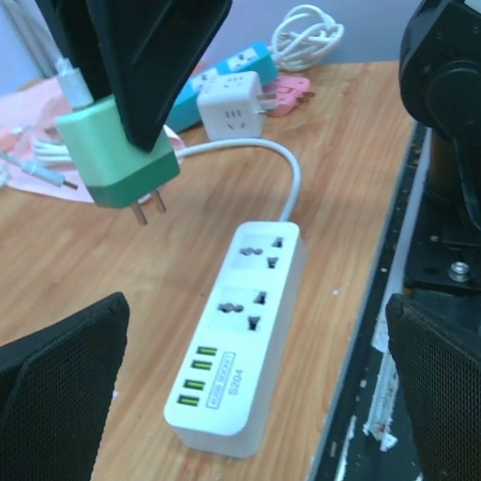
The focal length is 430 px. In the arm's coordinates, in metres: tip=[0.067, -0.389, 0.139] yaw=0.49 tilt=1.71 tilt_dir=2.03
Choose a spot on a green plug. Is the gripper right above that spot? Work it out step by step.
Green plug: at (122, 170)
Going straight down, the gripper lands at: (311, 453)
Error right in the picture ≈ -0.057 m
Error up in the picture ≈ 0.065 m
Picture right, in the arm's axes = (cos(yaw), sin(yaw)) = (cos(0.49), sin(0.49)) = (0.882, 0.471)
Picture up, in the arm's axes = (-sin(yaw), cos(yaw)) = (-0.471, 0.882)
Move = error right × picture right + error up × picture up = -0.057 × (0.882, 0.471) + 0.065 × (-0.471, 0.882) = (-0.081, 0.030) m
Goal = tip + move = (0.067, -0.389) + (-0.081, 0.030) = (-0.014, -0.359) m
Distance to move = √((-0.081)² + 0.030²) = 0.086 m
Lined up (within 0.02 m)? 0.086 ≥ 0.02, so no
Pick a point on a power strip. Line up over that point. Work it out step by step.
Power strip: at (220, 396)
Going straight down, the gripper lands at: (311, 453)
Error right in the picture ≈ -0.043 m
Error up in the picture ≈ 0.019 m
Picture right, in the arm's axes = (cos(yaw), sin(yaw)) = (cos(0.49), sin(0.49)) = (0.882, 0.471)
Picture up, in the arm's axes = (-sin(yaw), cos(yaw)) = (-0.471, 0.882)
Move = error right × picture right + error up × picture up = -0.043 × (0.882, 0.471) + 0.019 × (-0.471, 0.882) = (-0.047, -0.003) m
Goal = tip + move = (0.067, -0.389) + (-0.047, -0.003) = (0.020, -0.392) m
Distance to move = √((-0.047)² + (-0.003)²) = 0.047 m
Lined up already (within 0.02 m)? 0.047 ≥ 0.02, so no
